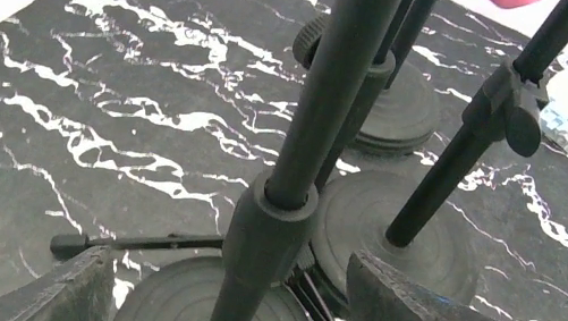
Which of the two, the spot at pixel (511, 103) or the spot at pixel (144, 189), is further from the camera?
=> The spot at pixel (144, 189).
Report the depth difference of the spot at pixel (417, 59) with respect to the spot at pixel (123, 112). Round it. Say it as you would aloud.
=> Thirteen centimetres.
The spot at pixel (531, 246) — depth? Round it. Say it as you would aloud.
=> Thirty-five centimetres.
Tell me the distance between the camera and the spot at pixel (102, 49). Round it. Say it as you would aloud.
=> Thirty-seven centimetres.
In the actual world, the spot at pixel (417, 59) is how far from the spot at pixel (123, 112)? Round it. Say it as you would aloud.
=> Twenty-seven centimetres.
